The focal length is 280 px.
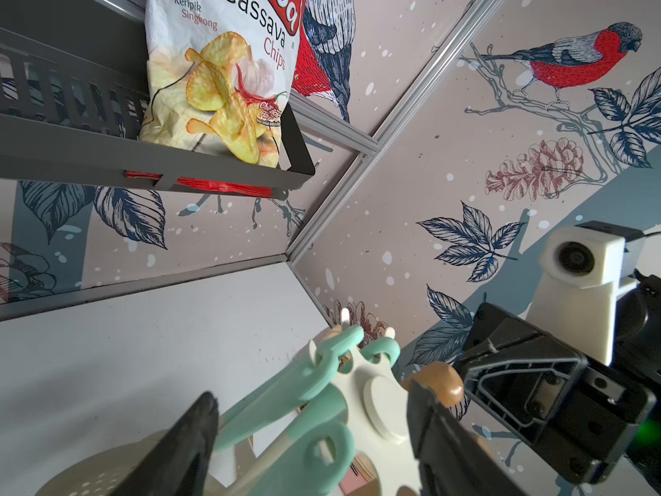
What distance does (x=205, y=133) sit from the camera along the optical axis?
24.4 centimetres

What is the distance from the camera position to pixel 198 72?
24.2 cm

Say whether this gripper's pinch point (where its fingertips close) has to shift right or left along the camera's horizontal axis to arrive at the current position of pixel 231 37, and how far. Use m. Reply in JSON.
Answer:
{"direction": "left", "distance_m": 0.079}

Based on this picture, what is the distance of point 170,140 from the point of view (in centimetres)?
23.1

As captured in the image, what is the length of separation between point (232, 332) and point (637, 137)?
0.844 metres

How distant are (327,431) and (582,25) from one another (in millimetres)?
803

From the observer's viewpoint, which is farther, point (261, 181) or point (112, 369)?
point (112, 369)

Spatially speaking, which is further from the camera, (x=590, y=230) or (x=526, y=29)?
(x=526, y=29)

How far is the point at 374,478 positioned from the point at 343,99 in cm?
61.3

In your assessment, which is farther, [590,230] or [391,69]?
[391,69]

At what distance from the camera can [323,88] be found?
0.535 meters

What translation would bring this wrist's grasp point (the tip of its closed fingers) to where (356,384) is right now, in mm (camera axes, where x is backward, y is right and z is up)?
(-38, 18, -12)

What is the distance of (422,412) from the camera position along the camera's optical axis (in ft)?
0.283

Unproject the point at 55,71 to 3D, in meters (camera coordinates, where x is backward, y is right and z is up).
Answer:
(-0.212, -0.227, 0.136)

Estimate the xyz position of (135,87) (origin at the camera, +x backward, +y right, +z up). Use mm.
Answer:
(-268, -199, 153)

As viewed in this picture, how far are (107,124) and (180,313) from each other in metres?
0.385

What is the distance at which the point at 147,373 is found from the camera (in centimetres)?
43.3

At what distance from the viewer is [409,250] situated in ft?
2.507

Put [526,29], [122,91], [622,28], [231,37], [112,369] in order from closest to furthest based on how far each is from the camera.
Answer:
[231,37]
[122,91]
[112,369]
[622,28]
[526,29]

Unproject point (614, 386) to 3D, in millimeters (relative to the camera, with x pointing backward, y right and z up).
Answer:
(-181, 171, -78)

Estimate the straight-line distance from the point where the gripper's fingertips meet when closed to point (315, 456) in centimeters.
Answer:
3.3

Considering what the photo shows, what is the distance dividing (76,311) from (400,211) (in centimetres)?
70.8

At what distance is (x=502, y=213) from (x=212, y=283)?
67.6cm

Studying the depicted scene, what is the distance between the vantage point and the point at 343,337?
14.8 cm

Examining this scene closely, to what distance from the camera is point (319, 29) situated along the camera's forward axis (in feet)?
1.433

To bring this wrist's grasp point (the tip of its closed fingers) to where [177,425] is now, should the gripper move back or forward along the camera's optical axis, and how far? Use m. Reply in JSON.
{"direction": "back", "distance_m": 0.022}

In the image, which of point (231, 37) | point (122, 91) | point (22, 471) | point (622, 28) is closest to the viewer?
point (231, 37)
